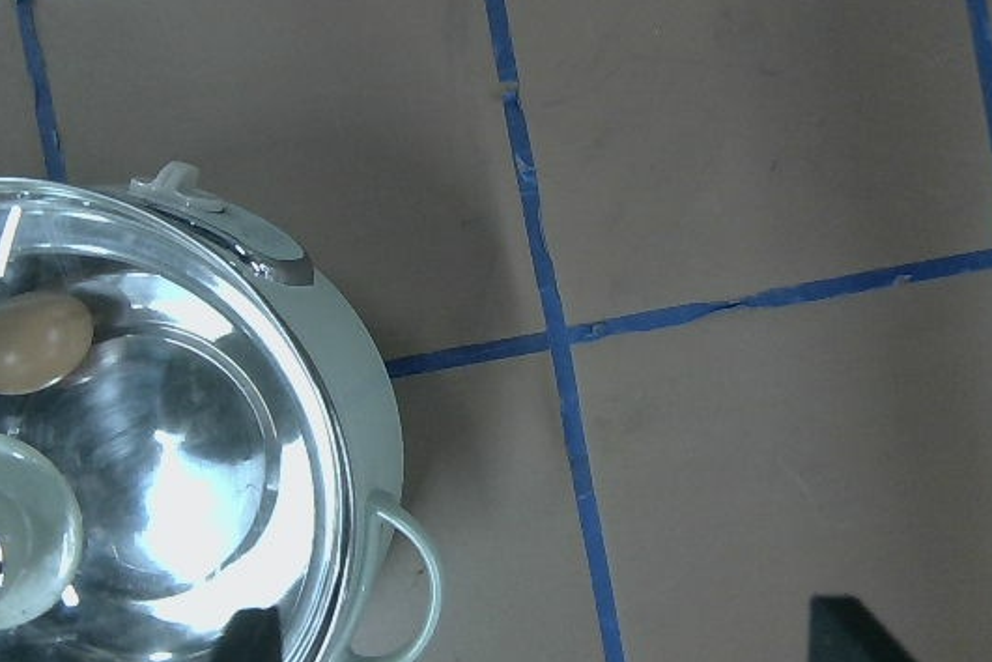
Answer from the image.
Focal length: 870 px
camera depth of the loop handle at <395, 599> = 45.7cm
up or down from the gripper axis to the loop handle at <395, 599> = down
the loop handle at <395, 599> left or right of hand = left
